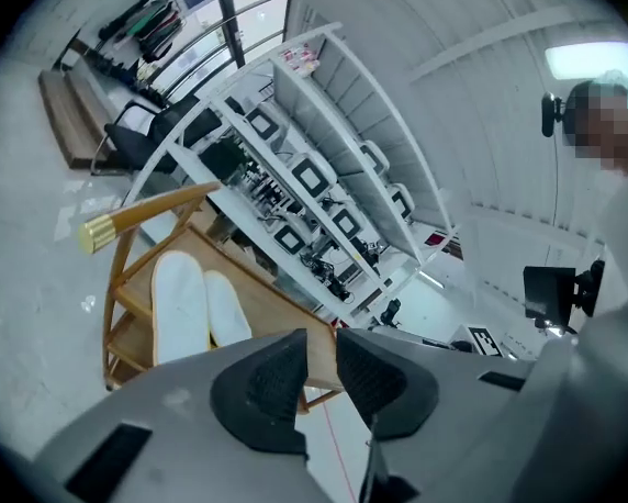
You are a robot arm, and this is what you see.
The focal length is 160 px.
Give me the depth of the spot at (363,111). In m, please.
Somewhere near 1.065 meters.
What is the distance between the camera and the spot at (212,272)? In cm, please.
I'd estimate 35.1 centimeters.
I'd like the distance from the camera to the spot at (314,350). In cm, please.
Roughly 46.0 centimeters.
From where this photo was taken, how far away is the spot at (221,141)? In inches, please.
Roughly 36.7 inches.
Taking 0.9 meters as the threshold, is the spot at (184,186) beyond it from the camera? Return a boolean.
True
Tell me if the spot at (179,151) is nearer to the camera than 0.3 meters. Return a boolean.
False
